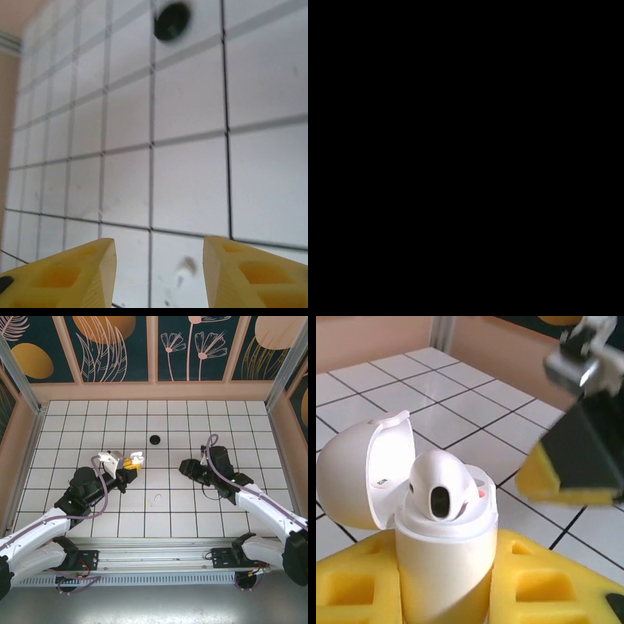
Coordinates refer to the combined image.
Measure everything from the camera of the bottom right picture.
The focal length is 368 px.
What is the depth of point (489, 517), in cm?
7.3
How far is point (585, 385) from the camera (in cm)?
27.8
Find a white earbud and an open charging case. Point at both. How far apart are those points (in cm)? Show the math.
White earbud: at (438, 486), depth: about 6.8 cm
Open charging case: at (442, 566), depth: about 6.8 cm
Offset in the image plane: about 1.5 cm
Depth offset = 6.8 - 6.8 = 0.0 cm
Distance = sqrt(offset in the image plane^2 + depth offset^2) = sqrt(1.5^2 + 0.0^2) = 1.5 cm
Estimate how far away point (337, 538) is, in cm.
38.2
